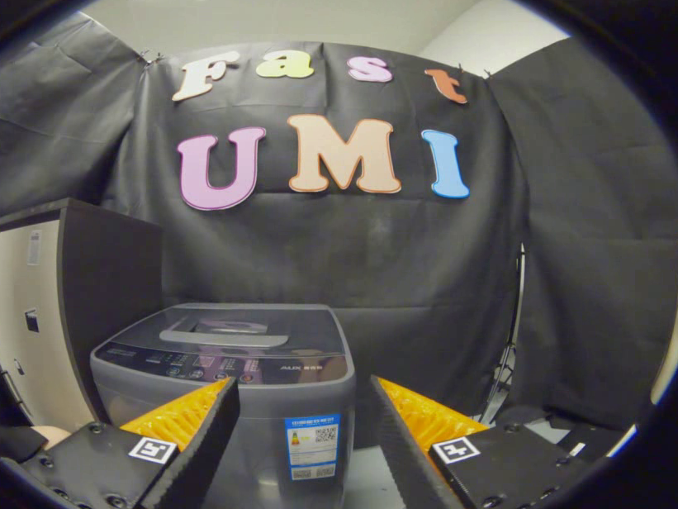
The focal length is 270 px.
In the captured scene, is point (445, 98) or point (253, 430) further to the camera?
point (445, 98)

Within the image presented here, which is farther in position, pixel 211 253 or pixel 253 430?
pixel 211 253

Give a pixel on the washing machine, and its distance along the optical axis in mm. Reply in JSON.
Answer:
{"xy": [261, 430], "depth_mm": 231}

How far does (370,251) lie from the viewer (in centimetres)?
79.0

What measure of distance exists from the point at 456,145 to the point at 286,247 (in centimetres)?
72.8

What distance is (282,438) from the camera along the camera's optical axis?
23.7 cm

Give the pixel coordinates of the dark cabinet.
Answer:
(61, 315)

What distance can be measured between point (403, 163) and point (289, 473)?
920mm

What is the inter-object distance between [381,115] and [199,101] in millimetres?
662

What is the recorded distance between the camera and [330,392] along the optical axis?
0.26m

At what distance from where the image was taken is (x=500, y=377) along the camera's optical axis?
0.99 meters

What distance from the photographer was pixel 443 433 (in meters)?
0.08

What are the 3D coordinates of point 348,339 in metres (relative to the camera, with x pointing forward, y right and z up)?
(0.765, 0.033, -0.286)

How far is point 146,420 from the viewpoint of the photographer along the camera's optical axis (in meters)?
0.07

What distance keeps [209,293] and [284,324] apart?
16.50 inches

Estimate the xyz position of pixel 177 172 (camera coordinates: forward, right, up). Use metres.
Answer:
(0.752, -0.528, 0.331)

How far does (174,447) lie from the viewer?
2.12 inches

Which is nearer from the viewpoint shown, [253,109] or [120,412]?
[120,412]

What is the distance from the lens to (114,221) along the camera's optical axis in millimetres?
331
